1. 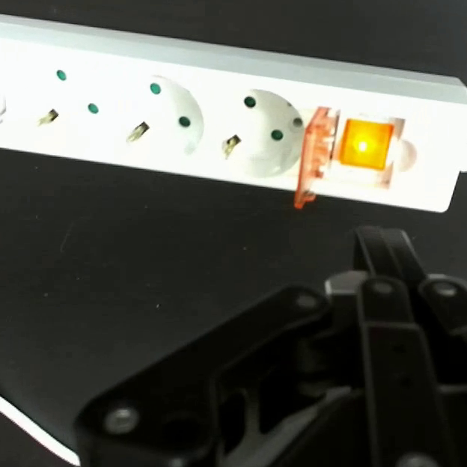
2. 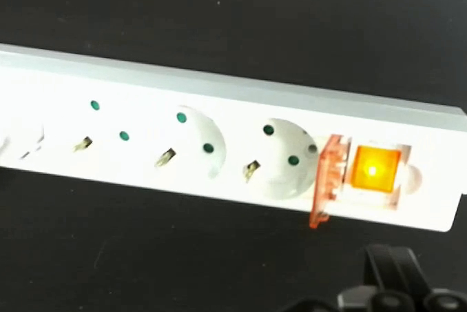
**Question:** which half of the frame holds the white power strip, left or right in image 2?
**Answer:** left

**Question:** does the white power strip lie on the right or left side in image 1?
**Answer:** left

